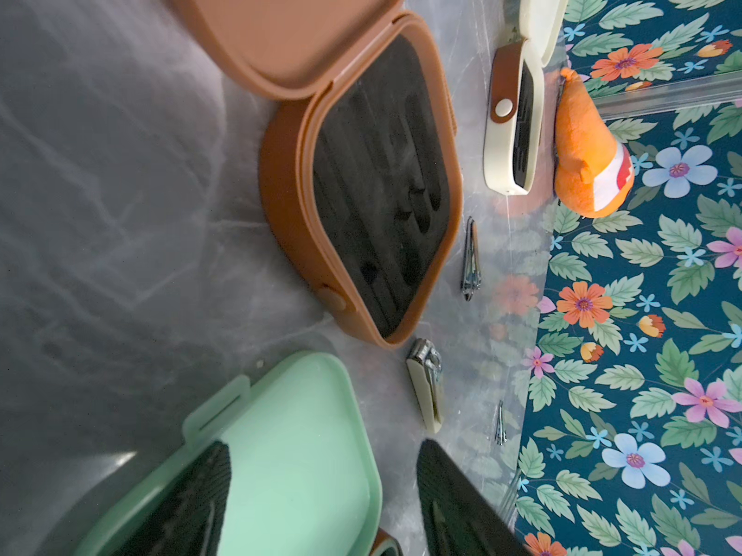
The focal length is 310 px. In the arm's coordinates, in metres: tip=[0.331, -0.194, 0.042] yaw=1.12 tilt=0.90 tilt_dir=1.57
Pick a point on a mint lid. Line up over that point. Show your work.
Mint lid: at (298, 432)
Where the gripper would land: (272, 421)
Offset right in the picture ≈ 0.013 m
Offset up in the picture ≈ -0.010 m
Picture right, in the arm's axes = (cos(yaw), sin(yaw)) = (cos(1.12), sin(1.12)) = (0.436, 0.900)
Picture up, in the arm's axes = (-sin(yaw), cos(yaw)) = (-0.900, 0.436)
Move = offset right × picture right + offset up × picture up = 0.013 × (0.436, 0.900) + (-0.010) × (-0.900, 0.436) = (0.015, 0.007) m
Goal = tip + move = (0.331, -0.194) + (0.015, 0.007) = (0.346, -0.187) m
Distance to move = √(0.015² + 0.007²) = 0.017 m
Lined up already (within 0.02 m)? 0.017 < 0.02, so yes
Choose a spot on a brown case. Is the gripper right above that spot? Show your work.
Brown case: at (283, 193)
Where the gripper would land: (272, 421)
Offset right in the picture ≈ -0.004 m
Offset up in the picture ≈ 0.075 m
Picture right, in the arm's axes = (cos(yaw), sin(yaw)) = (cos(1.12), sin(1.12)) = (0.436, 0.900)
Picture up, in the arm's axes = (-sin(yaw), cos(yaw)) = (-0.900, 0.436)
Move = offset right × picture right + offset up × picture up = -0.004 × (0.436, 0.900) + 0.075 × (-0.900, 0.436) = (-0.069, 0.029) m
Goal = tip + move = (0.331, -0.194) + (-0.069, 0.029) = (0.262, -0.165) m
Distance to move = √((-0.069)² + 0.029²) = 0.075 m
Lined up (within 0.02 m)? 0.075 ≥ 0.02, so no
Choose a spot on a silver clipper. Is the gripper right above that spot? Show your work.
Silver clipper: at (471, 260)
Where the gripper would land: (272, 421)
Offset right in the picture ≈ 0.200 m
Offset up in the picture ≈ 0.045 m
Picture right, in the arm's axes = (cos(yaw), sin(yaw)) = (cos(1.12), sin(1.12)) = (0.436, 0.900)
Picture up, in the arm's axes = (-sin(yaw), cos(yaw)) = (-0.900, 0.436)
Move = offset right × picture right + offset up × picture up = 0.200 × (0.436, 0.900) + 0.045 × (-0.900, 0.436) = (0.047, 0.200) m
Goal = tip + move = (0.331, -0.194) + (0.047, 0.200) = (0.378, 0.006) m
Distance to move = √(0.047² + 0.200²) = 0.205 m
Lined up (within 0.02 m)? 0.205 ≥ 0.02, so no
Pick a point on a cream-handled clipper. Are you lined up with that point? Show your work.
Cream-handled clipper: at (426, 389)
Where the gripper would land: (272, 421)
Offset right in the picture ≈ 0.121 m
Offset up in the picture ≈ -0.030 m, ignoring height (the point only appears above the landing spot because of the viewpoint)
Picture right, in the arm's axes = (cos(yaw), sin(yaw)) = (cos(1.12), sin(1.12)) = (0.436, 0.900)
Picture up, in the arm's axes = (-sin(yaw), cos(yaw)) = (-0.900, 0.436)
Move = offset right × picture right + offset up × picture up = 0.121 × (0.436, 0.900) + (-0.030) × (-0.900, 0.436) = (0.080, 0.096) m
Goal = tip + move = (0.331, -0.194) + (0.080, 0.096) = (0.411, -0.098) m
Distance to move = √(0.080² + 0.096²) = 0.125 m
Lined up (within 0.02 m)? 0.125 ≥ 0.02, so no
